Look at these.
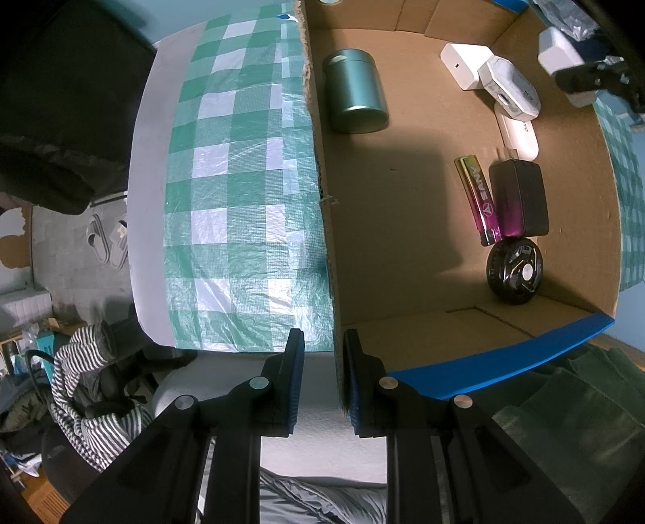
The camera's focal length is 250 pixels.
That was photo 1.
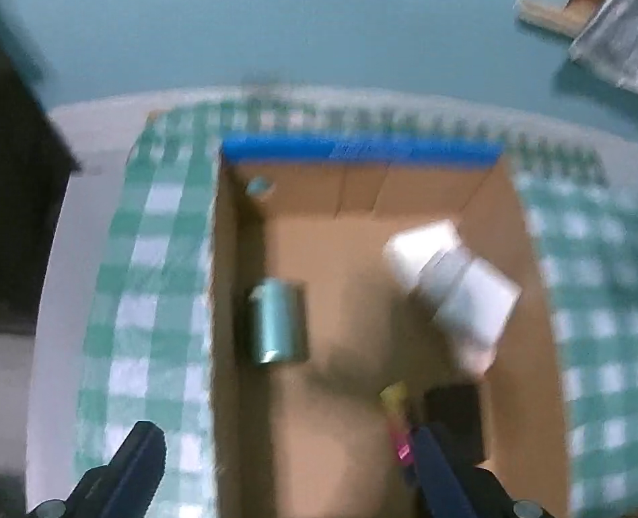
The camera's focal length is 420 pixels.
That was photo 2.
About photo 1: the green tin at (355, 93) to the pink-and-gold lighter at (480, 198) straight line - 0.13 metres
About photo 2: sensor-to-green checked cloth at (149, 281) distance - 0.34 metres
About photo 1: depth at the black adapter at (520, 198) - 0.14 metres
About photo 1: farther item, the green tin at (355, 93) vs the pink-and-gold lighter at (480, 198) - the pink-and-gold lighter
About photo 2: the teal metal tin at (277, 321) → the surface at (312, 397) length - 0.07 metres
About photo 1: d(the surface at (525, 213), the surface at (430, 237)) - 0.08 metres
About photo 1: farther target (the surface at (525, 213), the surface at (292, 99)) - the surface at (292, 99)
